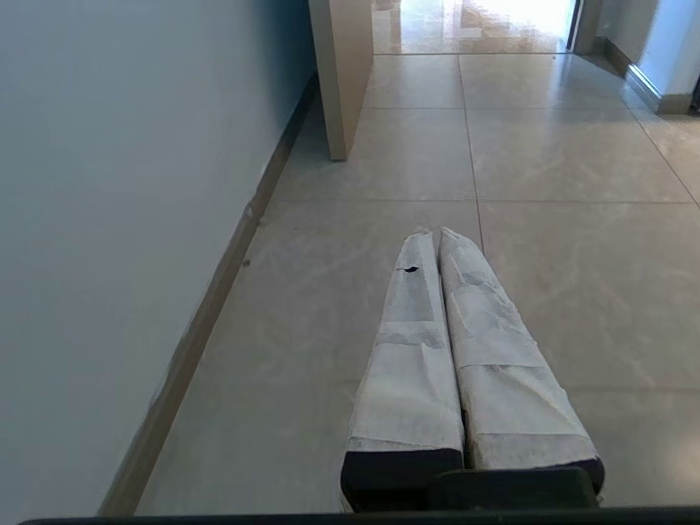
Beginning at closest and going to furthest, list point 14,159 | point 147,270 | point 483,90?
1. point 14,159
2. point 147,270
3. point 483,90

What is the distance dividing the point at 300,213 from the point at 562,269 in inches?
27.72

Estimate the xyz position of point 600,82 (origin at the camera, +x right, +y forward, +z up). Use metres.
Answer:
(1.031, 1.873, 0.742)

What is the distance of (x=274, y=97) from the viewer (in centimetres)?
148.6

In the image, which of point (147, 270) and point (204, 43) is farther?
point (204, 43)

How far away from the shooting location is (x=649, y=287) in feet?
3.33

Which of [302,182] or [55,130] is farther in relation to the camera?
[302,182]

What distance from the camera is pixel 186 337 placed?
93.7 cm

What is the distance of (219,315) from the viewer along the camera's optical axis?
1076mm

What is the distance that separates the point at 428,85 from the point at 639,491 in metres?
1.68

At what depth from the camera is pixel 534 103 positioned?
1.76 m

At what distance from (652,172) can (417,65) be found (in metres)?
1.17

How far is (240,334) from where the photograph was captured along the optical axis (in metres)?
1.03

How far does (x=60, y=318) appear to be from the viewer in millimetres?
618

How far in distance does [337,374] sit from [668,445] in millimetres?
595

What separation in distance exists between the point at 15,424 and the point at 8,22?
1.415ft

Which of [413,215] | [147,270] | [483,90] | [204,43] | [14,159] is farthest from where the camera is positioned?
[483,90]

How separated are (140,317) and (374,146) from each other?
1.02 m

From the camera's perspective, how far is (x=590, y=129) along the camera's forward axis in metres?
1.58

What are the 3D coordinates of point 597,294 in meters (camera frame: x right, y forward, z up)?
(0.553, 1.014, -0.071)

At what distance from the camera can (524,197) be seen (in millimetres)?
1316

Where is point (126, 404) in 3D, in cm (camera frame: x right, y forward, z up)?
(-33.6, 75.1, -21.5)
